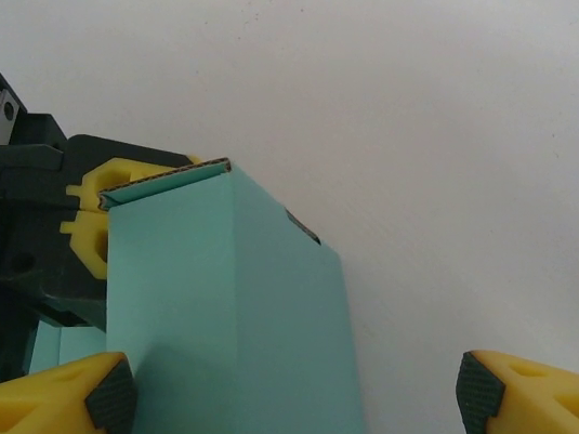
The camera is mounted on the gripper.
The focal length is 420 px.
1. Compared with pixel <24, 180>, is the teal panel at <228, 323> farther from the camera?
No
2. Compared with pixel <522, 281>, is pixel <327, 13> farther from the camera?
Yes
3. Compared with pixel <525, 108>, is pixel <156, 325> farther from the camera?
No
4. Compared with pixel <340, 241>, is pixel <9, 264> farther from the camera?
No
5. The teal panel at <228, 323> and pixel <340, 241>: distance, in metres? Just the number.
0.106
